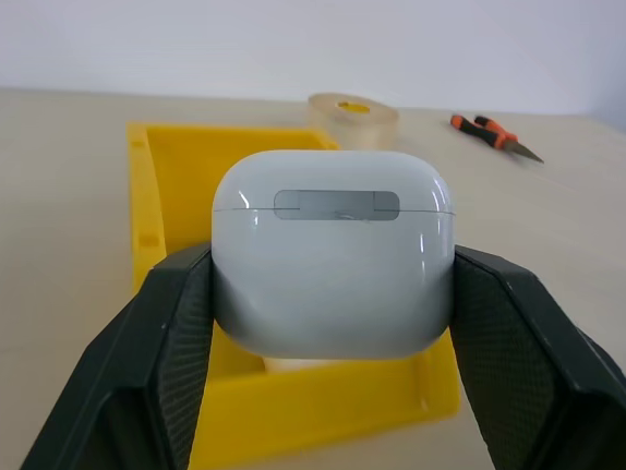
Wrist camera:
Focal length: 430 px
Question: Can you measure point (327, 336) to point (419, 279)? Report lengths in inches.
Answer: About 0.9in.

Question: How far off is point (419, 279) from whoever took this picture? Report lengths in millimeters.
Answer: About 89mm.

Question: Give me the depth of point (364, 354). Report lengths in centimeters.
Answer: About 8.9cm.

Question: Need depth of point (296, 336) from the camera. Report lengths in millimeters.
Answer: About 88mm.

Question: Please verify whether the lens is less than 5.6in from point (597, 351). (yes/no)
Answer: Yes.

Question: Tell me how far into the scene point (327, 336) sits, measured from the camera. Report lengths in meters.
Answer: About 0.088m.

